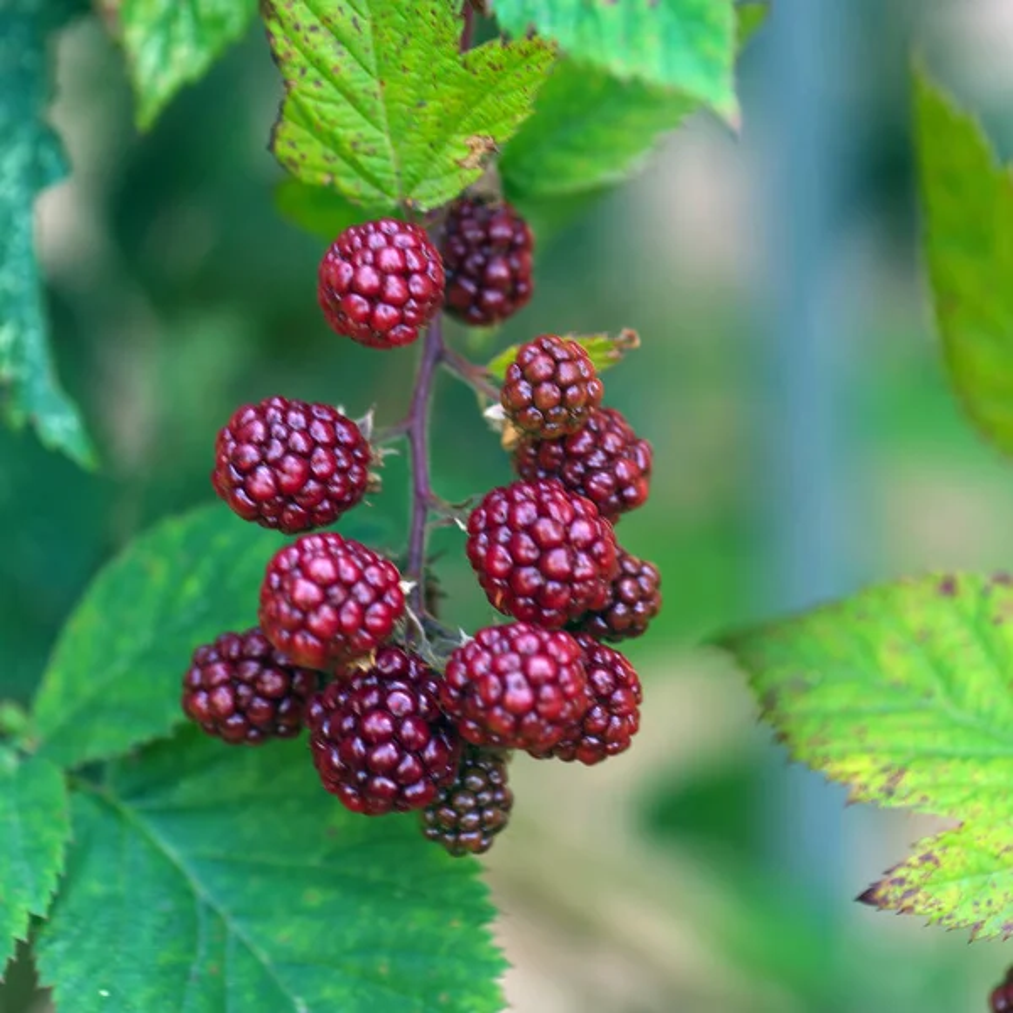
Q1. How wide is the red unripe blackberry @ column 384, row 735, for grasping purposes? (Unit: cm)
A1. 1.5 cm

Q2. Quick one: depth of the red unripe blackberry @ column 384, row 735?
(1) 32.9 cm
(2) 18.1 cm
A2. 2

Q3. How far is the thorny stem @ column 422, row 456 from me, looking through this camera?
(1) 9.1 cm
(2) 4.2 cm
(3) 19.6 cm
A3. 3

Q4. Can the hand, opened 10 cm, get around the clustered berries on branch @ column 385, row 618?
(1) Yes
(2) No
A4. 1

